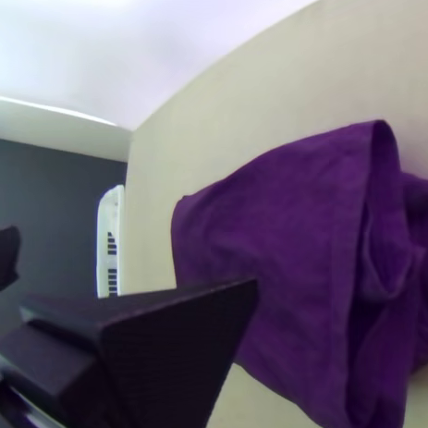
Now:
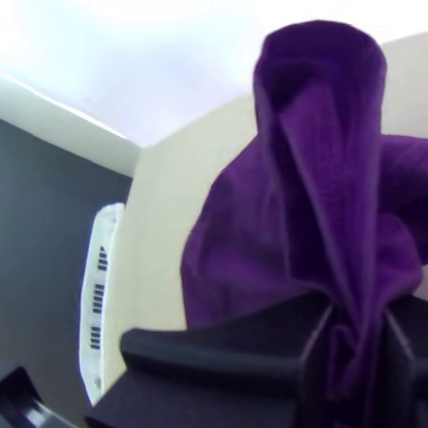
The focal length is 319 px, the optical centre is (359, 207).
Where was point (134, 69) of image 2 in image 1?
[114, 58]
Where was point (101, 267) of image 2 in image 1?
[111, 252]
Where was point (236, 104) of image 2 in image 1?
[214, 69]
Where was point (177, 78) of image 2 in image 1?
[155, 58]
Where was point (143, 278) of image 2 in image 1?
[149, 246]
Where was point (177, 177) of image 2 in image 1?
[168, 147]
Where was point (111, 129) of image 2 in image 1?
[100, 119]
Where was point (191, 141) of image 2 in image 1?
[176, 112]
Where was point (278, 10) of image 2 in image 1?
out of view
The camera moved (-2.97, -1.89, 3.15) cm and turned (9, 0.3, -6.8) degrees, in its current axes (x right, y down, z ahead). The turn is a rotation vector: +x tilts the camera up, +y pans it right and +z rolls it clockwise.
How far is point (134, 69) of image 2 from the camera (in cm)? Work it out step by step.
Same point in image 1: (114, 58)
Lens distortion: too large to triangulate
Depth ~ 49.6 cm
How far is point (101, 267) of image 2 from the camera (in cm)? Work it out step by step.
Same point in image 1: (111, 252)
Lens distortion: too large to triangulate
Depth ~ 76.8 cm
